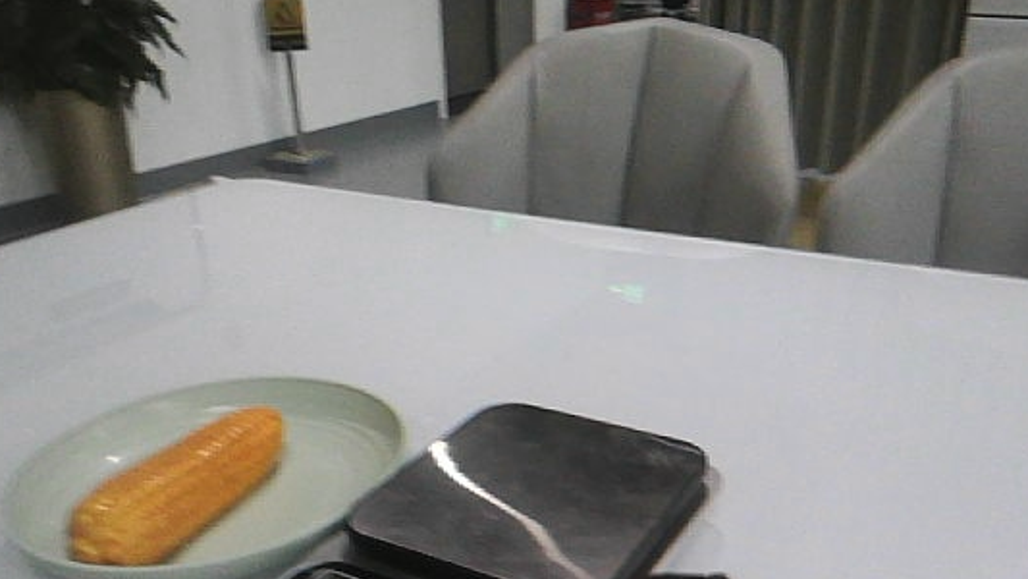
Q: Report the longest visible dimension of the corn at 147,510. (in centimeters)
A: ~12.2 centimeters
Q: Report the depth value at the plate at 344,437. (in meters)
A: ~0.560 meters
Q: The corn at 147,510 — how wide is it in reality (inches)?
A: ~1.7 inches
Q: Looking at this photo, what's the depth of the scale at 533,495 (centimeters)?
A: ~44.8 centimeters
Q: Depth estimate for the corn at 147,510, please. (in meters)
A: ~0.442 meters
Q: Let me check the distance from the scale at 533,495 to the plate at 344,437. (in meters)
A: ~0.164 meters
